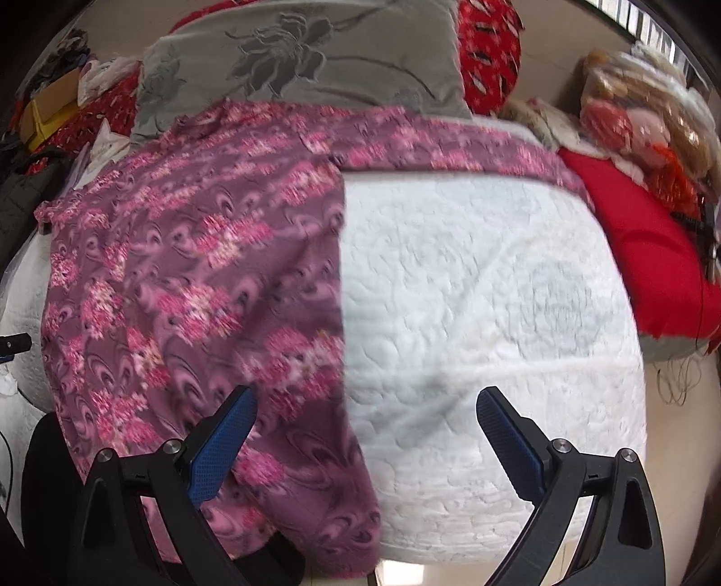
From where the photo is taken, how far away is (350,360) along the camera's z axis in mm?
176

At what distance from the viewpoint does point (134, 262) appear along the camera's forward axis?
0.169m

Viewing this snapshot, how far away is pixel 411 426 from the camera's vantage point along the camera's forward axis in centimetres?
15.7

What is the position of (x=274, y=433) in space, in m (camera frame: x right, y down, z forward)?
(-0.056, 0.076, 0.149)

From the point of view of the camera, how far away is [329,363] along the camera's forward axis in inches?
6.72

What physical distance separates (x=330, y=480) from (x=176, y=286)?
6.84 inches

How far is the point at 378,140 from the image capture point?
290mm

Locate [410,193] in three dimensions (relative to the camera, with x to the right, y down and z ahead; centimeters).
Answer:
(4.3, -11.0, 24.8)

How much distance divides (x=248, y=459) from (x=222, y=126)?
0.427m

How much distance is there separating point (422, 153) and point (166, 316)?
0.304m

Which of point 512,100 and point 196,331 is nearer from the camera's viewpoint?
point 196,331

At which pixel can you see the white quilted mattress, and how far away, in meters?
(486, 288), 0.200 meters

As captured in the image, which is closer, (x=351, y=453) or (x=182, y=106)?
(x=351, y=453)

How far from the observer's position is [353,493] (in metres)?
0.135

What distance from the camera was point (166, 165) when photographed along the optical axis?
0.913ft

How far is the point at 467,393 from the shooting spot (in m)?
0.164

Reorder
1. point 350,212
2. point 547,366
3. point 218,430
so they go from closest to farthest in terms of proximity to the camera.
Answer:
point 218,430 < point 547,366 < point 350,212

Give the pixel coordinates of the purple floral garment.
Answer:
(193,270)

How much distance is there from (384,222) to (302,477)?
0.665 ft

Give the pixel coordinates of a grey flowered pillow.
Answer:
(307, 58)
